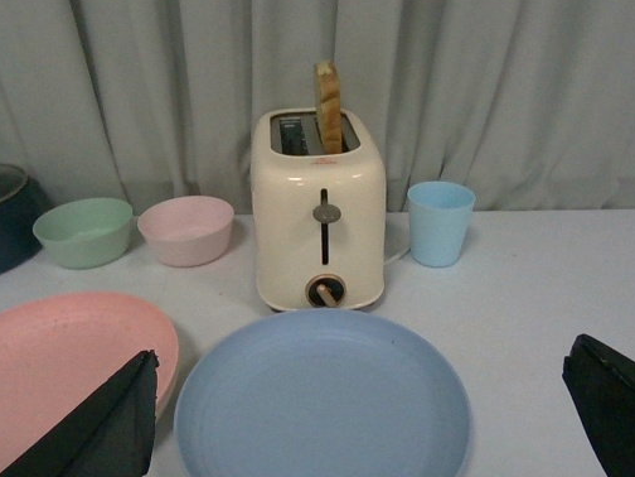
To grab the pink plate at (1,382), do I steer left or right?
left

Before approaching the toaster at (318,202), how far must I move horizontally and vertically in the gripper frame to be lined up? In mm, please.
7mm right; 126mm down

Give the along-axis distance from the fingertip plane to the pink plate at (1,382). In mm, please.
242mm

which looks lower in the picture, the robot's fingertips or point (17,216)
the robot's fingertips

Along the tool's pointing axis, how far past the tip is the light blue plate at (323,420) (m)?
0.201m

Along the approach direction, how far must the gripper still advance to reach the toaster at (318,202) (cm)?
33.1cm

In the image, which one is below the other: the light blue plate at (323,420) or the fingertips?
the light blue plate at (323,420)

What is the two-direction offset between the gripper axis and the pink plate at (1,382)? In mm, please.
274mm left; 261mm down

